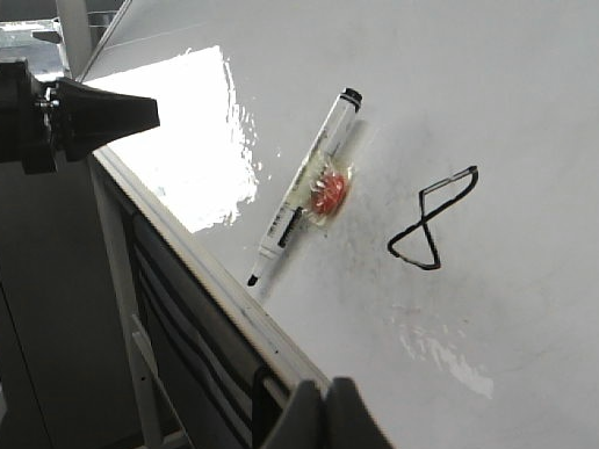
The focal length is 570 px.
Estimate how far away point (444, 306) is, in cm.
28.0
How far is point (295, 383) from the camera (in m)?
0.319
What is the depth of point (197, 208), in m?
0.483
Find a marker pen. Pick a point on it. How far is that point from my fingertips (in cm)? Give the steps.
Where the fingertips would meet: pixel (326, 420), depth ≈ 11.7 cm
Marker pen: pixel (334, 130), depth ≈ 35.5 cm
Forward = object depth - fingertip depth = 35.5 - 11.7 = 23.8 cm
Right of the fingertips ≈ 0.7 cm
Down from the fingertips ≈ -11.7 cm
Straight-line distance = √(forward² + right² + down²) = √(23.8² + 0.7² + (-11.7)²) = 26.5 cm
